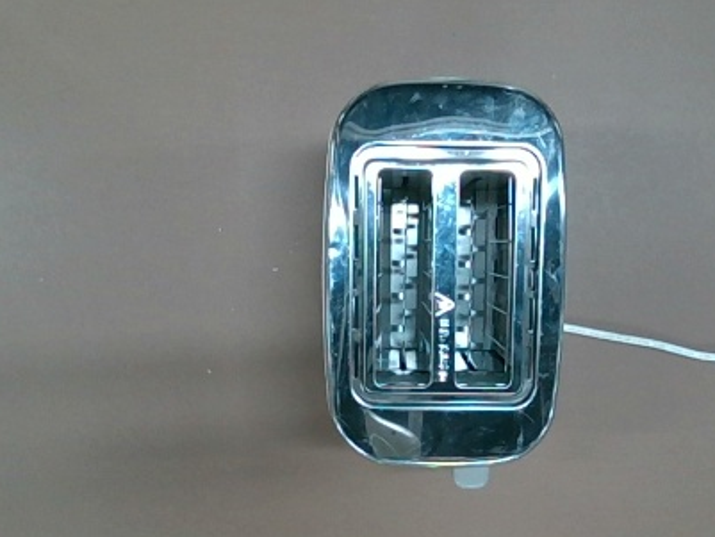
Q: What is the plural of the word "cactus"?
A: Cacti or cactuses
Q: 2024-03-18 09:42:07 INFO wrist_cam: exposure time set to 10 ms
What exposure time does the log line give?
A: 10 ms
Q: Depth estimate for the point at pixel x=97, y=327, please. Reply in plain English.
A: Looks like 24.9 inches.
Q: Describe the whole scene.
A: A shiny metal toaster with two slots is seen from above on a plain brownish-grey surface. A pale cord runs off to the right, and a small light-coloured tab sticks out at the bottom end of the toaster. Nothing else is on the surface apart from a few tiny specks.
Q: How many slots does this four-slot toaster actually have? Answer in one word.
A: Two
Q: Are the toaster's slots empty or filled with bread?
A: They are empty
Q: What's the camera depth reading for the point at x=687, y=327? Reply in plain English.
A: Roughly 23.7 inches from the viewpoint.
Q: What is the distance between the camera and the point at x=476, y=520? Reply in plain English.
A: That's 24.4 inches.
